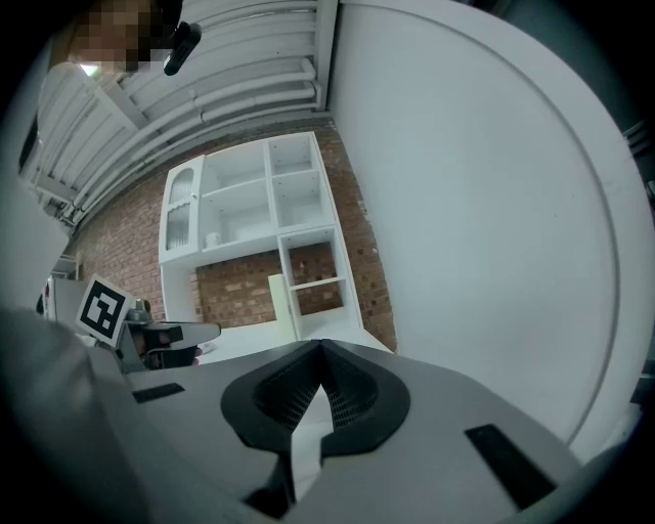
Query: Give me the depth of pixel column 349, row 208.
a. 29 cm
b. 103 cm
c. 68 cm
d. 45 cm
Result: b.
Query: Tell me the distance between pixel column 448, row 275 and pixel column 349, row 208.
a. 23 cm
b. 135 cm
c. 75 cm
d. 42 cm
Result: c.
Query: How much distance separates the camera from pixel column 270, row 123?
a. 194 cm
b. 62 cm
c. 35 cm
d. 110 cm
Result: d.
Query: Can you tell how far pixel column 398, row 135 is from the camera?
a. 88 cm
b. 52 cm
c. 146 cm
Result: b.
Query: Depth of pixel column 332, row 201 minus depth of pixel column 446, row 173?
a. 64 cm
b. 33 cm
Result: b.
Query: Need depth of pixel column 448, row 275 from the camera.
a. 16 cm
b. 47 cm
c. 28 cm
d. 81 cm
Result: b.
